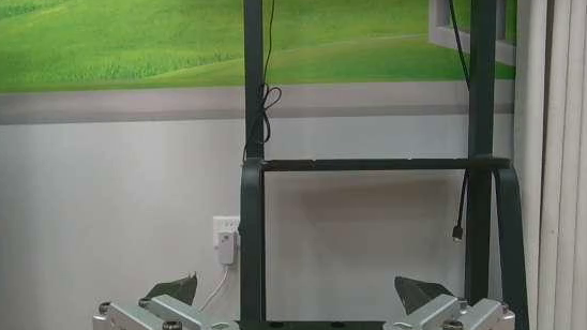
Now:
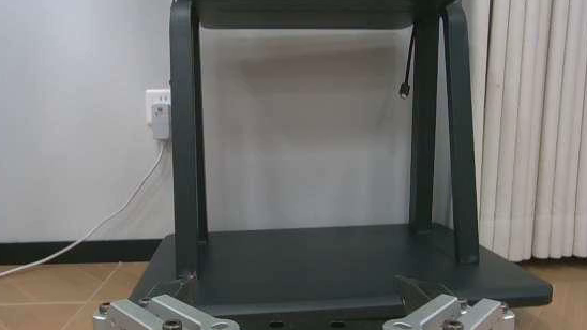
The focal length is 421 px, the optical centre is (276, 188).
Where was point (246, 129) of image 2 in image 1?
[305, 253]
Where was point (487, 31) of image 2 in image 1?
[541, 180]
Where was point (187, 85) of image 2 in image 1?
[257, 243]
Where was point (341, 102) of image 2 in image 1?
[395, 231]
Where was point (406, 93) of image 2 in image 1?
[459, 237]
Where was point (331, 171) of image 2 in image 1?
[385, 295]
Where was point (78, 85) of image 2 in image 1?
[156, 210]
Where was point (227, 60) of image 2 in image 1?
[289, 191]
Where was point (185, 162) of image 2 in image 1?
[253, 313]
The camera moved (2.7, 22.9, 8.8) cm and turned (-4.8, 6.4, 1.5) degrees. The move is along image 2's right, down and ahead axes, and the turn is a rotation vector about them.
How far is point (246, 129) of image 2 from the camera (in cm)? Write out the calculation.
Match in image 1: (305, 253)
Lens distortion: small
Without the rotation = (305, 253) rotated by (4.8, -6.4, -1.5) degrees = (259, 217)
Disparity in y = 217 - 129 = 88 px
Pixels from centre = 217 - 188 = 29 px
Depth = (focal length * move down - pixels from centre * move ahead) / disparity = (421 * 22.9 - 29 * 8.8) / 88 = (9640.9 - 255.2) / 88 = 9385.7 / 88 = 106.7 cm
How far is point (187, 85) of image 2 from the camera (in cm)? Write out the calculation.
Match in image 1: (257, 243)
Lens distortion: small
Without the rotation = (257, 243) rotated by (4.8, -6.4, -1.5) degrees = (211, 209)
Disparity in y = 209 - 85 = 124 px
Pixels from centre = 209 - 188 = 21 px
Depth = (focal length * move down - pixels from centre * move ahead) / disparity = (421 * 22.9 - 21 * 8.8) / 124 = (9640.9 - 184.8) / 124 = 9456.1 / 124 = 76.3 cm
